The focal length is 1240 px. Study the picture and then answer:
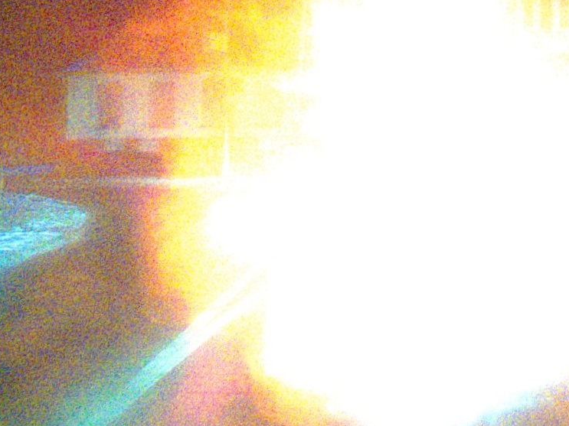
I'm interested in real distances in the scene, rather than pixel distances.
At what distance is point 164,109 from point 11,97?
1542 cm

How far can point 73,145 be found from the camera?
52.2 metres

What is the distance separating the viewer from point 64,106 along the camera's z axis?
6485 centimetres

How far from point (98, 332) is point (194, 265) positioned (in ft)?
15.2

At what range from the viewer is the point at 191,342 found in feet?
29.5

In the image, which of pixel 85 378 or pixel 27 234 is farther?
pixel 27 234

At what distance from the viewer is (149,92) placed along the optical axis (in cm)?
5245

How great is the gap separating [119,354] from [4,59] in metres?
60.2

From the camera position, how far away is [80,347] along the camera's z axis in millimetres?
8967

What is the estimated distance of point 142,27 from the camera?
6887cm

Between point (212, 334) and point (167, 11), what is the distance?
62.1 metres

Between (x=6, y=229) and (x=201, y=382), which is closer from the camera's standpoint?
(x=201, y=382)

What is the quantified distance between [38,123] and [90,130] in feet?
37.0

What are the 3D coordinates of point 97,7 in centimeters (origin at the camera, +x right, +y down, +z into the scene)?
(-1024, -1088, 6969)

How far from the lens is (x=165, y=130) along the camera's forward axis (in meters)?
52.2

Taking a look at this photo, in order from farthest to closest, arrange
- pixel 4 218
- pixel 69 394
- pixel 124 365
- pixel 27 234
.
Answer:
pixel 4 218, pixel 27 234, pixel 124 365, pixel 69 394

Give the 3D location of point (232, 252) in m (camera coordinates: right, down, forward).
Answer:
(-0.62, 0.45, 15.33)

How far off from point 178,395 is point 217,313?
312 centimetres

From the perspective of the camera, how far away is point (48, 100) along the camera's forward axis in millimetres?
65357

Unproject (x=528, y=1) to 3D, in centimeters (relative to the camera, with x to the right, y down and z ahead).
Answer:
(977, -817, 4893)

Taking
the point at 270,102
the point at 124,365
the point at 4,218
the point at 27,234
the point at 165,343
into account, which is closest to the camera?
the point at 124,365

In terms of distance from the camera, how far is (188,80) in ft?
170

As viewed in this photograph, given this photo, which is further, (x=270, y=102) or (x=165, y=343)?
(x=270, y=102)
